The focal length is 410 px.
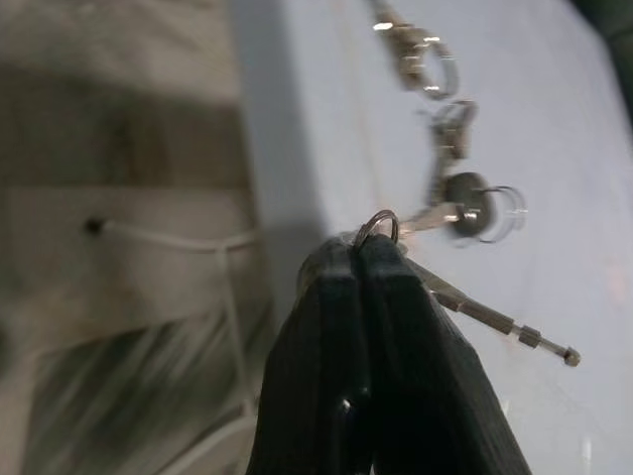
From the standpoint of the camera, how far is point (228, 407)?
0.884 metres

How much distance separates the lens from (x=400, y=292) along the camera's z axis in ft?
0.230

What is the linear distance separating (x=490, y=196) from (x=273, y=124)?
11.3cm

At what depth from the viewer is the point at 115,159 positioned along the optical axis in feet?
2.811

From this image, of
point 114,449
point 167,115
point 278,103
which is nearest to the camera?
point 278,103

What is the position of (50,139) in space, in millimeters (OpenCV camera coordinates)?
(-528, -195, 807)

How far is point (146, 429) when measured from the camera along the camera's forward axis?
2.606 feet

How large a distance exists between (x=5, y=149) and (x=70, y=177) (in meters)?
0.116

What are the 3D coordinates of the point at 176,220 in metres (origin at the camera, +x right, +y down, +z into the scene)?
(-0.309, -0.038, 0.901)

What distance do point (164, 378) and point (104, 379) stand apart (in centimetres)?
11.0

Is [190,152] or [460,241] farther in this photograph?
[190,152]

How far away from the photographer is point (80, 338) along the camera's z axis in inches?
30.38

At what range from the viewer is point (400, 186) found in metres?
0.176

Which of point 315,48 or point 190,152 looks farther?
point 190,152

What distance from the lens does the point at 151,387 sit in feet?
2.656

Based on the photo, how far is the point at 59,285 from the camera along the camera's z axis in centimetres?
77.5

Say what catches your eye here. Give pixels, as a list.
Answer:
- thin wire ring (379, 226)

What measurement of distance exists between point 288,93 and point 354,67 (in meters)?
0.037
